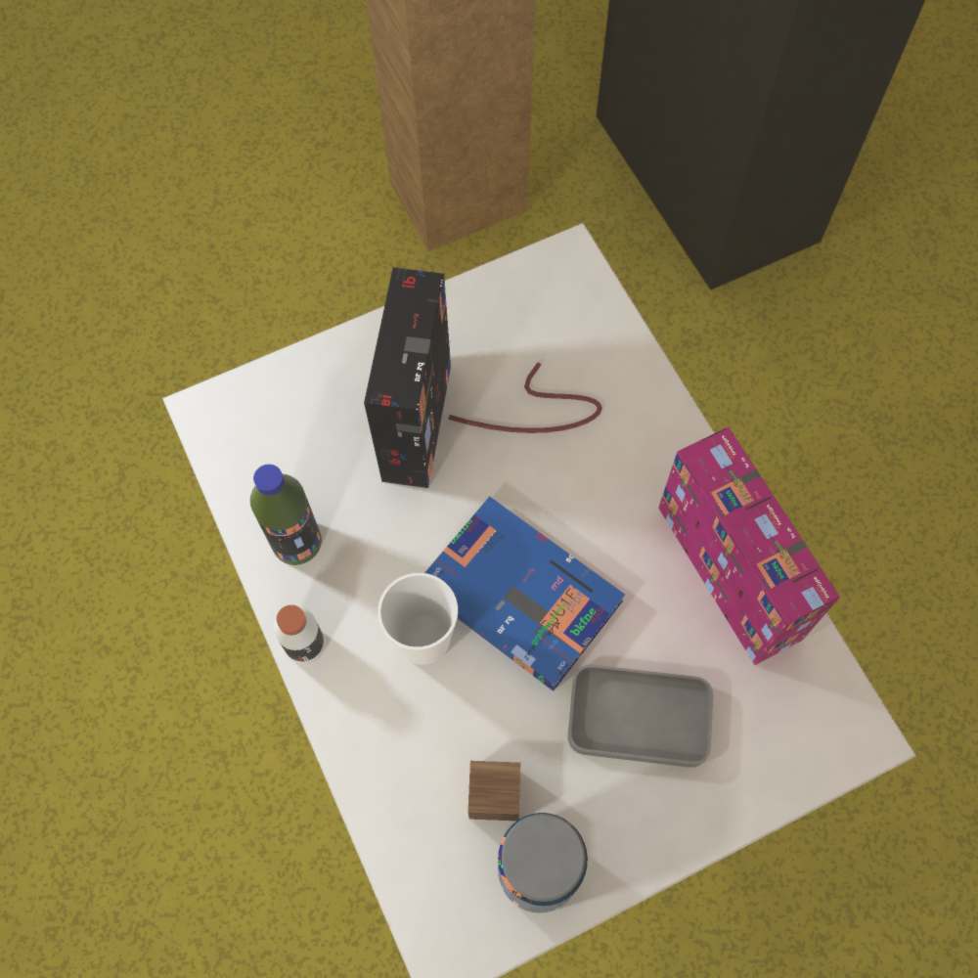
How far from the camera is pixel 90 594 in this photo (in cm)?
234.1

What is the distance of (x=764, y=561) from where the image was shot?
3.981 ft

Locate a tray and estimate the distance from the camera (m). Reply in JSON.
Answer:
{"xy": [641, 716], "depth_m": 1.313}

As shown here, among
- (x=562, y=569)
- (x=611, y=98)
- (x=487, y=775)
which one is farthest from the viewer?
(x=611, y=98)

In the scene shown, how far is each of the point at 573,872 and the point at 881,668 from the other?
4.371 feet

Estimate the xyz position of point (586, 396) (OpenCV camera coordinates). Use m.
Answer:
(0.120, -0.114, 1.465)

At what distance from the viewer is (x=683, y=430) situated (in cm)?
145.2

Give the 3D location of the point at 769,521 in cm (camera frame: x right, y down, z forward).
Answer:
(29.0, 3.4, 123.0)

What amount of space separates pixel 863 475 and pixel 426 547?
1.334 m

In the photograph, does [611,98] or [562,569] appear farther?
[611,98]

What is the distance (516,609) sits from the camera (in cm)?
134.0

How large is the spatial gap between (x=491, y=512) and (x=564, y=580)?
11.8 centimetres

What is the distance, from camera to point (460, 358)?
4.899ft

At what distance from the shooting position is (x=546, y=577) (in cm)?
135.4

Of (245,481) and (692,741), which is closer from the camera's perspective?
(692,741)

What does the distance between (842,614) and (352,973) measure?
1130mm

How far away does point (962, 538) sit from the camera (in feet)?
7.791

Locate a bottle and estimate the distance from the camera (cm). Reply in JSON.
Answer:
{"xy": [285, 515], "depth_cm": 126.0}

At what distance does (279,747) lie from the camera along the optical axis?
2.221 meters
